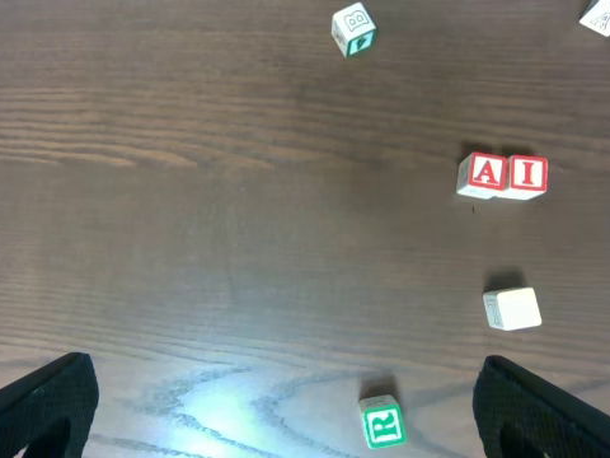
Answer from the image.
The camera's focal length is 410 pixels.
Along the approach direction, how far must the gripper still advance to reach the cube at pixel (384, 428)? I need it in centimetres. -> 14.6 centimetres.
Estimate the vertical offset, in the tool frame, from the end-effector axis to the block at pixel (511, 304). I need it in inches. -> Down 5.0 inches.
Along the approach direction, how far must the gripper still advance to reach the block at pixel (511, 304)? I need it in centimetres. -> 19.8 centimetres.
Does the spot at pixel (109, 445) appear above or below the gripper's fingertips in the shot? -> Below.
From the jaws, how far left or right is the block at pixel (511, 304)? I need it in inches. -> Right 7.2 inches.
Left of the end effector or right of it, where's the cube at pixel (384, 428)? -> Right.
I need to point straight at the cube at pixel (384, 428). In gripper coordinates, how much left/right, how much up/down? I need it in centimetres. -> Right 8.0 centimetres, then down 20.5 centimetres.
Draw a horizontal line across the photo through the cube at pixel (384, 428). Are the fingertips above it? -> Yes.
